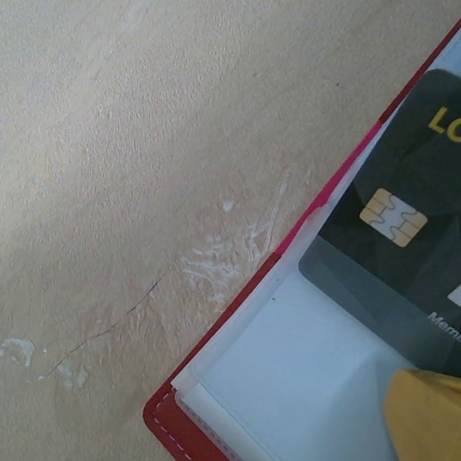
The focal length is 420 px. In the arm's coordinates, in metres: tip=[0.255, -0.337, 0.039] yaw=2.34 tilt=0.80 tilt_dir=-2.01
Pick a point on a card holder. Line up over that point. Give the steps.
Card holder: pixel (283, 392)
Going straight down, the gripper lands at: (195, 388)
Offset right in the picture ≈ 0.023 m
Offset up in the picture ≈ -0.001 m
Picture right, in the arm's axes = (cos(yaw), sin(yaw)) = (cos(2.34), sin(2.34)) = (-0.696, 0.718)
Picture up, in the arm's axes = (-sin(yaw), cos(yaw)) = (-0.718, -0.696)
Move = offset right * picture right + offset up * picture up = 0.023 * (-0.696, 0.718) + (-0.001) * (-0.718, -0.696) = (-0.015, 0.017) m
New position = tip + move = (0.255, -0.337) + (-0.015, 0.017) = (0.240, -0.320) m
Distance to move = sqrt((-0.015)^2 + 0.017^2) = 0.023 m
Lined up before the move (within 0.02 m)? 0.023 >= 0.02, so no
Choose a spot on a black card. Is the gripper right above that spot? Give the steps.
Black card: pixel (444, 232)
Going straight down, the gripper lands at: (195, 388)
Offset right in the picture ≈ 0.059 m
Offset up in the picture ≈ 0.033 m
Picture right, in the arm's axes = (cos(yaw), sin(yaw)) = (cos(2.34), sin(2.34)) = (-0.696, 0.718)
Picture up, in the arm's axes = (-sin(yaw), cos(yaw)) = (-0.718, -0.696)
Move = offset right * picture right + offset up * picture up = 0.059 * (-0.696, 0.718) + 0.033 * (-0.718, -0.696) = (-0.065, 0.019) m
New position = tip + move = (0.255, -0.337) + (-0.065, 0.019) = (0.190, -0.318) m
Distance to move = sqrt((-0.065)^2 + 0.019^2) = 0.068 m
Lined up (within 0.02 m)? 0.068 >= 0.02, so no
